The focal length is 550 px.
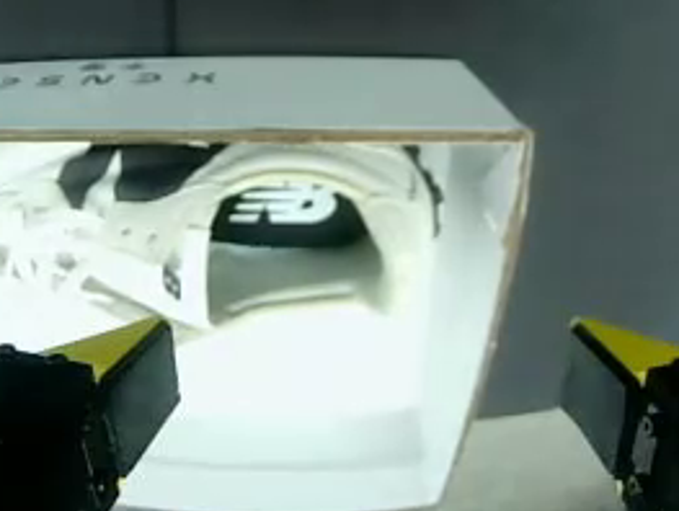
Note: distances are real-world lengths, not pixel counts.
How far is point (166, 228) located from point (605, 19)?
0.263 meters

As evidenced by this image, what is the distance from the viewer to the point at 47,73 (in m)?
0.252

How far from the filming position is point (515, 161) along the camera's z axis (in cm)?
20.9

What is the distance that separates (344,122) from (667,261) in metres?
0.318

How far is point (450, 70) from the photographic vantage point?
10.32 inches

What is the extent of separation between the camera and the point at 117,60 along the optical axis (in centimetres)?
26.6

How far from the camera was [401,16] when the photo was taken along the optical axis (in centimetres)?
26.4

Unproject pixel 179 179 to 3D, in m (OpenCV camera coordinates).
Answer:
(-0.068, -0.030, 0.225)

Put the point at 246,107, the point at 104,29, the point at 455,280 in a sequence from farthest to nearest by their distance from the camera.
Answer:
the point at 455,280, the point at 104,29, the point at 246,107

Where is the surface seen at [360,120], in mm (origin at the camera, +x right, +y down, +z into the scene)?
(8, -53, 207)

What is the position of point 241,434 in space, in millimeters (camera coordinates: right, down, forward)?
(-79, 149, 425)

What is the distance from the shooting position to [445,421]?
0.345 metres

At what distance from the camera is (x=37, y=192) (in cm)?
24.1

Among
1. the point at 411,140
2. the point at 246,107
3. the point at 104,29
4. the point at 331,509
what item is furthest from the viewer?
the point at 331,509

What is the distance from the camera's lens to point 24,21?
251mm

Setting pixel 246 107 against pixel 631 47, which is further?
pixel 631 47

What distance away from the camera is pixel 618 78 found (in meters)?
0.291

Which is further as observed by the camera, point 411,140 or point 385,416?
point 385,416

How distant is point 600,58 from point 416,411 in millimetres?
298

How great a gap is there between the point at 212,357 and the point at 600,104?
316mm

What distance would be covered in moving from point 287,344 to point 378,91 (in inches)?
8.34

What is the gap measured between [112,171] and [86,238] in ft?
0.112

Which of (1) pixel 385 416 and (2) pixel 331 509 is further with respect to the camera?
(1) pixel 385 416
